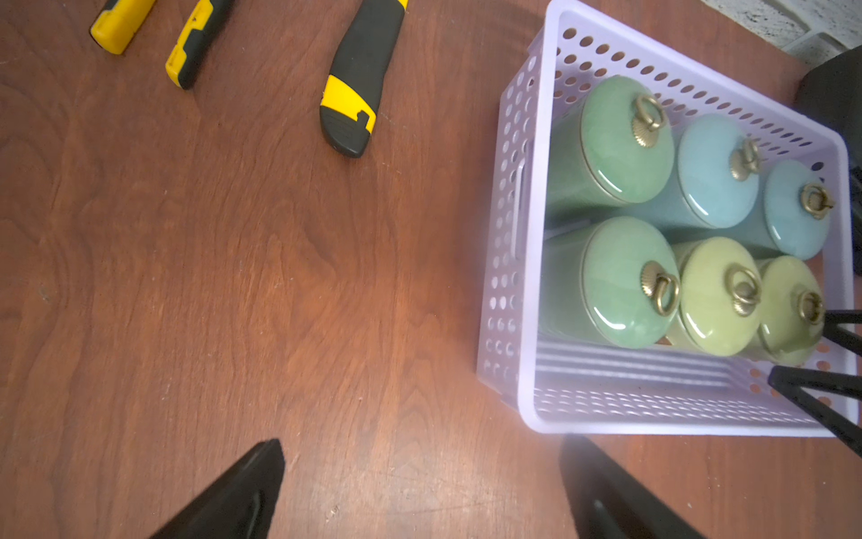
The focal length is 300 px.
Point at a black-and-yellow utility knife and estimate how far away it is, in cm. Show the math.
Pixel: (363, 55)
Endpoints: (331, 65), (383, 79)
Size in pixels = √((383 − 331)² + (79 − 65)²) = 54 px
True size ≈ 3.7 cm
Depth = focal length × true size ÷ size in pixels = 300 × 3.7 ÷ 54 = 20.6 cm
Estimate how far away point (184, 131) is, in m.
0.20
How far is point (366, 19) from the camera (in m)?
0.22
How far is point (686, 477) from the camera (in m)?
0.31
